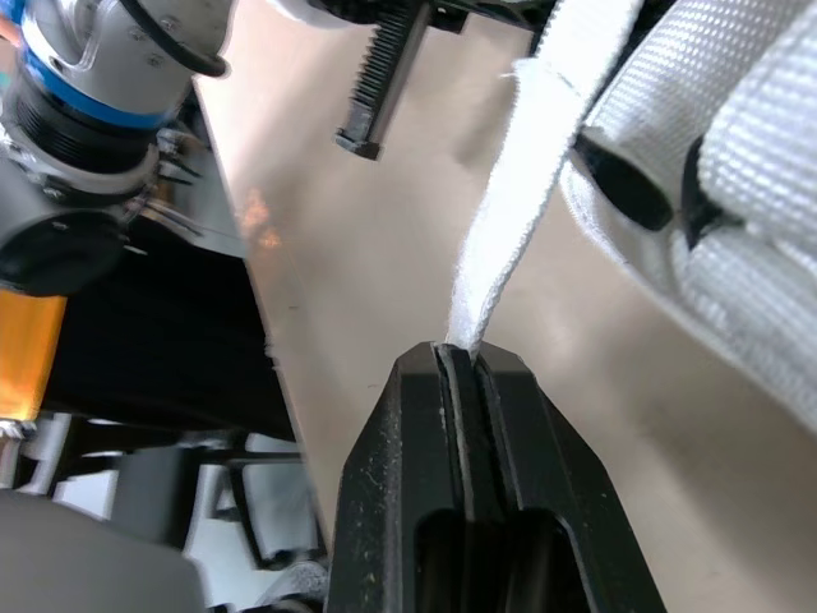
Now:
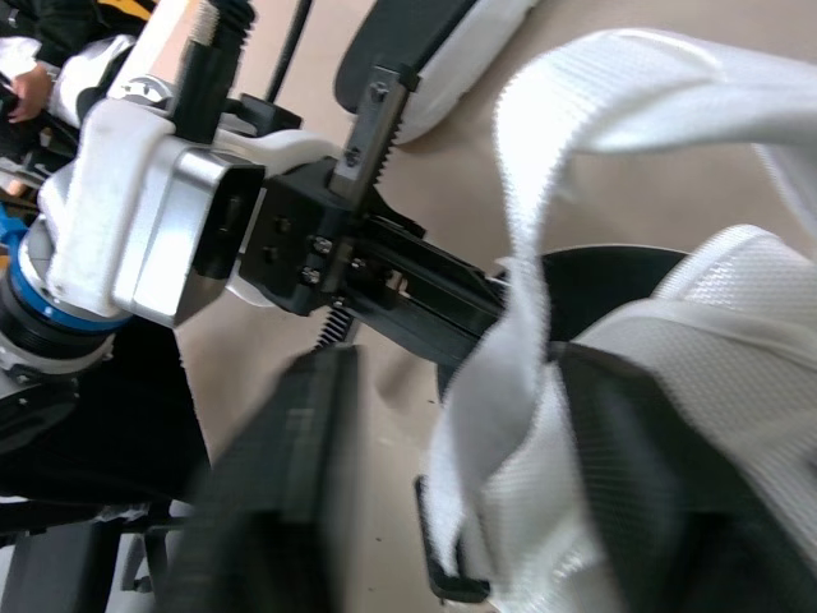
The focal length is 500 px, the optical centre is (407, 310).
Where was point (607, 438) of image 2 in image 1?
on the gripper
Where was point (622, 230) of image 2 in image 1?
out of view
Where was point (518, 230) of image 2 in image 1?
out of view
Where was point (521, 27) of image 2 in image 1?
out of view
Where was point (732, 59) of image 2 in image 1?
out of view
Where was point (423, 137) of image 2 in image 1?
out of view
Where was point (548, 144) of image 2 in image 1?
out of view
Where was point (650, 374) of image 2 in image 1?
on the gripper
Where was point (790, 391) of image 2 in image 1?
out of view
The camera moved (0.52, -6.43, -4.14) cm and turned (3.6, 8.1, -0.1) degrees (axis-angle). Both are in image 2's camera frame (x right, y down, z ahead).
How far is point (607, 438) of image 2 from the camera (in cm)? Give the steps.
Same point in image 1: it moves with the camera, so can't triangulate
Estimated depth ≈ 7.2 cm
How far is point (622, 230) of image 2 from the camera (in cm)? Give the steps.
Same point in image 1: out of view, so can't triangulate
Estimated depth ≈ 18.0 cm
